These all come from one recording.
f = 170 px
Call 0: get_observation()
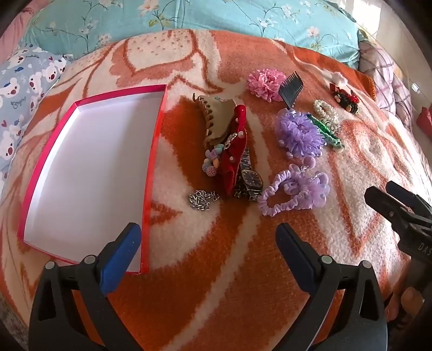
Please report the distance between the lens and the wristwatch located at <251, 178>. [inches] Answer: 7.6
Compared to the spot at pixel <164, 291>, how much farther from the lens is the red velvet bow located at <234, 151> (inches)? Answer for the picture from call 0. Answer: 2.1
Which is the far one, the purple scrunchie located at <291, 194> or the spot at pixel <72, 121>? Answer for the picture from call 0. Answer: spot at pixel <72, 121>
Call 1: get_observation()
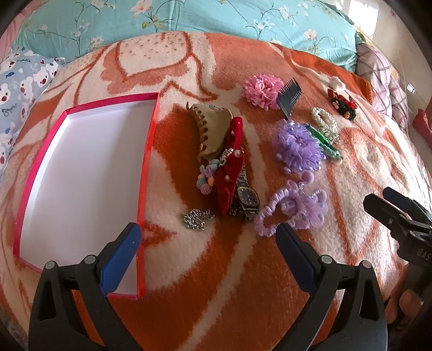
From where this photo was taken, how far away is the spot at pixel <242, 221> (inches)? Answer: 7.2
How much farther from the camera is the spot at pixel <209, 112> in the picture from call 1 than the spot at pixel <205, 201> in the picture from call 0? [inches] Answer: 2.1
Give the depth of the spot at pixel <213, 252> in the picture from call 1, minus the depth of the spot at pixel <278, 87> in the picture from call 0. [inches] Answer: -3.7
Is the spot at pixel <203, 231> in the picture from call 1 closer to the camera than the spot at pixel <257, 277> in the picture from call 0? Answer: No
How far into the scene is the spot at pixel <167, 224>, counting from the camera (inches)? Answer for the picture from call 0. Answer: 6.6
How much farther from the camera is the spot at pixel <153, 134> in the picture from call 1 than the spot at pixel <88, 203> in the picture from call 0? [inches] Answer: 2.4
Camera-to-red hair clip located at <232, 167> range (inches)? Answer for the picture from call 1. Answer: 6.8
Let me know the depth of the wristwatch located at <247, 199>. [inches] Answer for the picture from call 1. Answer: 7.2
